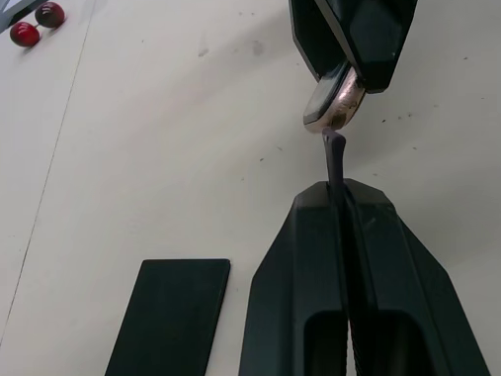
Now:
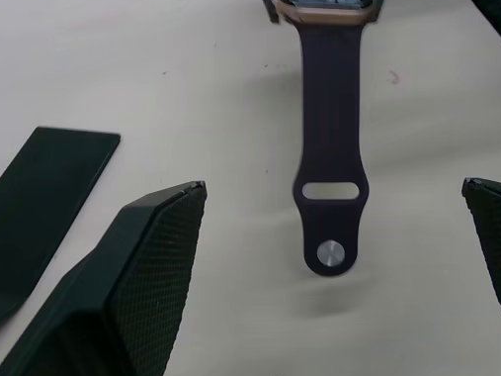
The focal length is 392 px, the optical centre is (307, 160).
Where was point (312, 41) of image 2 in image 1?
moved
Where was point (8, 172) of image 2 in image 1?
[126, 326]
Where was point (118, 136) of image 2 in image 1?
[227, 261]
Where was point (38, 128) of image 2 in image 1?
[144, 261]
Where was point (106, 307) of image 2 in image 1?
on the gripper
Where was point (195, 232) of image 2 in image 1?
on the gripper
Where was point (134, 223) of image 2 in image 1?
on the gripper
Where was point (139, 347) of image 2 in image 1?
on the gripper
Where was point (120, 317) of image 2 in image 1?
on the gripper
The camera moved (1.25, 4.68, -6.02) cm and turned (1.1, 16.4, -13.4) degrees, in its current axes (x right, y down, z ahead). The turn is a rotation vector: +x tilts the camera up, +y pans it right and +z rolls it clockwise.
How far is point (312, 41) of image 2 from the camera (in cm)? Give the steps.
In image 1: it moved, so can't triangulate
Estimated depth: about 13.7 cm
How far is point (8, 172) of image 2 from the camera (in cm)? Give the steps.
In image 1: (126, 326)
Lens distortion: too large to triangulate
Estimated depth: about 20.6 cm
